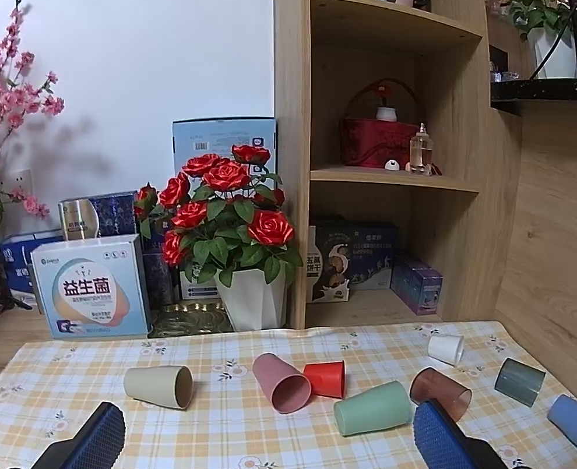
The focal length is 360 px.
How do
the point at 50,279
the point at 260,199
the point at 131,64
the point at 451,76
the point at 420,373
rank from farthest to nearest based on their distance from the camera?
the point at 131,64
the point at 451,76
the point at 50,279
the point at 260,199
the point at 420,373

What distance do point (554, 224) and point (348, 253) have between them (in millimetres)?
547

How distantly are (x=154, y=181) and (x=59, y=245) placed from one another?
1.139 feet

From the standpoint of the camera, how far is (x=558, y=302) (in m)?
0.62

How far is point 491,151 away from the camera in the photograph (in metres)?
0.73

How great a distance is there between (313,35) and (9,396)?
1095 millimetres

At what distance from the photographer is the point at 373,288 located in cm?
108.6

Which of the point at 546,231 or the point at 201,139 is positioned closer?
the point at 546,231

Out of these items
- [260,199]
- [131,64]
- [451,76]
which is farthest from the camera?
[131,64]

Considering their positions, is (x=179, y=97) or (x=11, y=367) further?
(x=179, y=97)

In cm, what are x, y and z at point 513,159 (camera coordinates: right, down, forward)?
(54.6, -20.8, 74.4)

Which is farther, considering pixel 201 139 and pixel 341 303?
pixel 341 303

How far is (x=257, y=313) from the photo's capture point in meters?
0.75

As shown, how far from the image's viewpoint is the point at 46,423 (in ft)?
1.44

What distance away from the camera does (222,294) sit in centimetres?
76.4

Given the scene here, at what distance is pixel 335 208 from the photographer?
107.5 centimetres

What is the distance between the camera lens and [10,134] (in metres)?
0.86

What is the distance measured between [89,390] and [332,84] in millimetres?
969

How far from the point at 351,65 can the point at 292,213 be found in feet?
1.77

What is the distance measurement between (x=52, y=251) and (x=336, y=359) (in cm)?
68.5

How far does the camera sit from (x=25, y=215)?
93.4cm

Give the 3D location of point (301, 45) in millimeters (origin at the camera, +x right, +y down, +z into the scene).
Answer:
(29, -364, 617)

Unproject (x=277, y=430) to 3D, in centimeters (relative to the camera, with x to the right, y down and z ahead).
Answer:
(-1.4, 29.5, 48.4)
